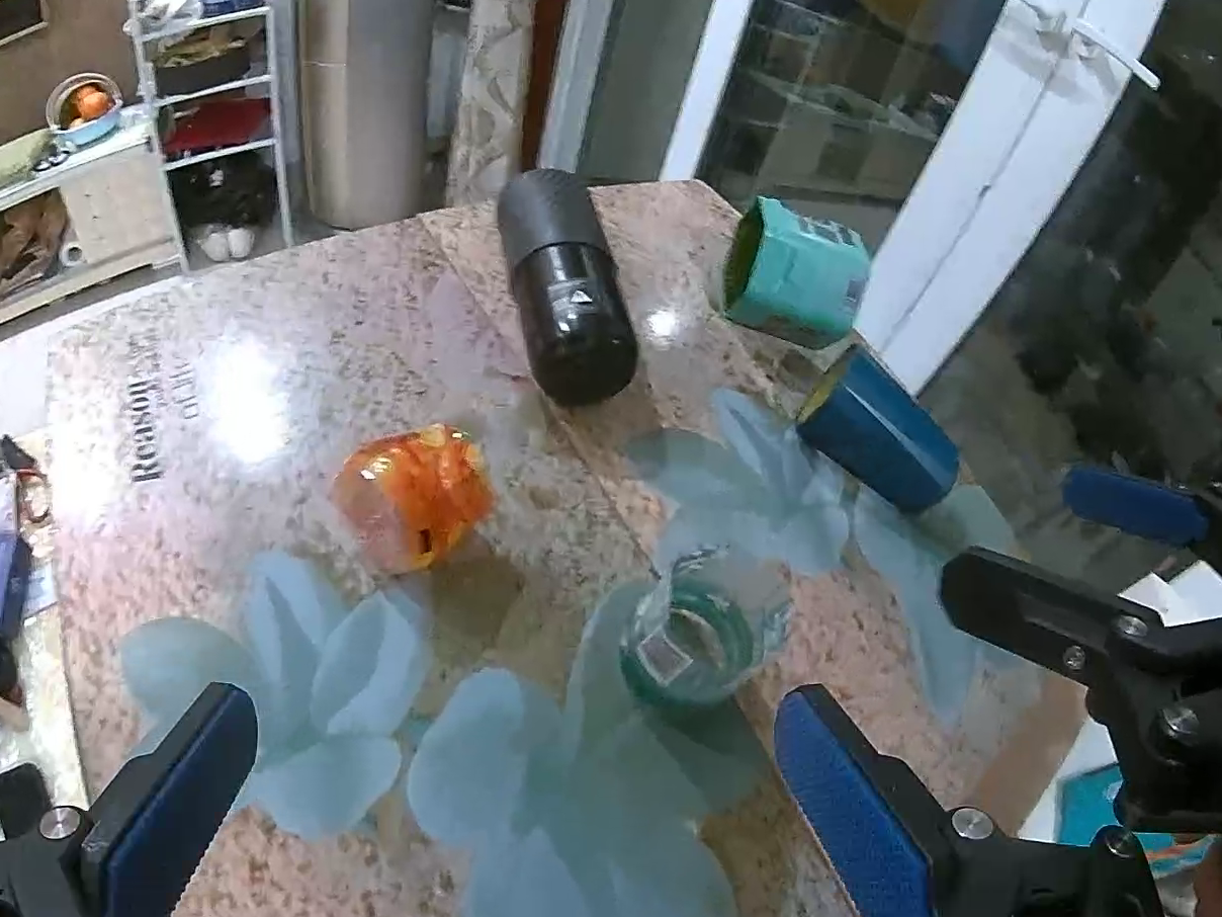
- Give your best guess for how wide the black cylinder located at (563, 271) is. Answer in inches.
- 2.6 inches.
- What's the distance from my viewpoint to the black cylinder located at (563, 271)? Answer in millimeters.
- 366 millimeters.
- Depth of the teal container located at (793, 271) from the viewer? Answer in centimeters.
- 40.3 centimeters.
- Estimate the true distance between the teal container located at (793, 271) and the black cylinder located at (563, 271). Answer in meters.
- 0.179 meters.
